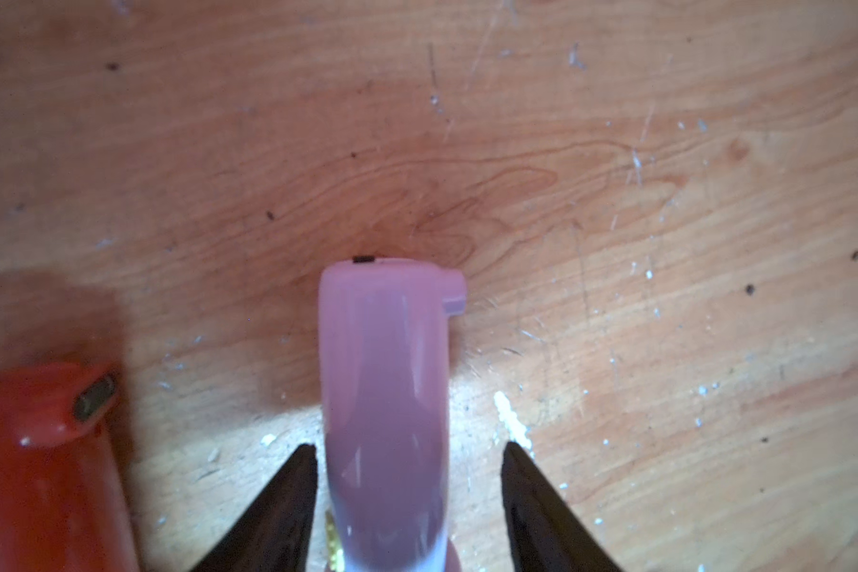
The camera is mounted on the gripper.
TCP correction for the lilac flashlight @ (384, 377) (cm):
0.5 to the left; 3.1 up
the red flashlight @ (27, 470) offset left or right (cm):
8.9 to the left
